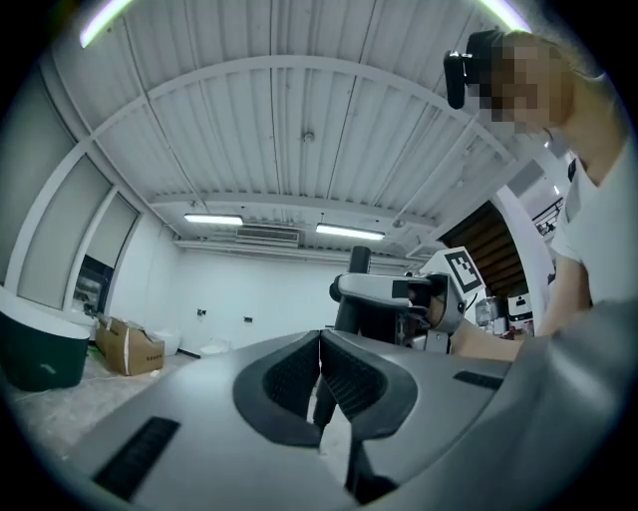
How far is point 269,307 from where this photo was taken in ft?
10.094

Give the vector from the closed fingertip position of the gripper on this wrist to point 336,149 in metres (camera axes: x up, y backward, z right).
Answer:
(1.275, -1.403, 0.203)

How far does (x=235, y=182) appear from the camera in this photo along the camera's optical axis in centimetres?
196.8

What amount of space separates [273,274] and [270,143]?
2625mm

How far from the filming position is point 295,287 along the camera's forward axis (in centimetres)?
330.9

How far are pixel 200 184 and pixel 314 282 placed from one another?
2.926 m

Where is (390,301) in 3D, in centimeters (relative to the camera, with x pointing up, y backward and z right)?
(-4.6, -13.9, 7.2)

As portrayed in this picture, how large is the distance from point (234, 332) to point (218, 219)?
232.7cm

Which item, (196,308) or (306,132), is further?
(196,308)

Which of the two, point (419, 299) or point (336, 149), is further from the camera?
point (336, 149)

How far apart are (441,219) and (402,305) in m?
3.132

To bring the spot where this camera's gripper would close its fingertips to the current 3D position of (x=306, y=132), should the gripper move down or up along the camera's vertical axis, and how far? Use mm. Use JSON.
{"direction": "up", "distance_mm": 1371}

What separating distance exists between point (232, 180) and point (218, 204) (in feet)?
1.509

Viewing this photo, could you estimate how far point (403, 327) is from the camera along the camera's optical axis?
0.150 m

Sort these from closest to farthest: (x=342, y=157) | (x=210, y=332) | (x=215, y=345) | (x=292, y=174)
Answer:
(x=342, y=157) → (x=292, y=174) → (x=215, y=345) → (x=210, y=332)

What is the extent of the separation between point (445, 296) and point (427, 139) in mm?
2025

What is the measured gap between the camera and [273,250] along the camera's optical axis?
3104mm

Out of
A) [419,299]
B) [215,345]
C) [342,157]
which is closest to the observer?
[419,299]

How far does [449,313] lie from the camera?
118 mm

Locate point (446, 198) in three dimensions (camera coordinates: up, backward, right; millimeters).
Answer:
(929, -1911, 2061)

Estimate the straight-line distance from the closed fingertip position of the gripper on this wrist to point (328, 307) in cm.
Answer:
330.1

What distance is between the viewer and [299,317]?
3073 mm

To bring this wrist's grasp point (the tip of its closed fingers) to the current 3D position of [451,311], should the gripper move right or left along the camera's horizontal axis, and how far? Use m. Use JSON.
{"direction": "right", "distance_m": 0.127}

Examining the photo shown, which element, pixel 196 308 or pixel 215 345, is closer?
pixel 215 345

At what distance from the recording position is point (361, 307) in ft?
0.554

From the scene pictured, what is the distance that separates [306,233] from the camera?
126.68 inches

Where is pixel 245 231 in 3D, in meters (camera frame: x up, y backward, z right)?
(0.486, -2.785, -1.424)
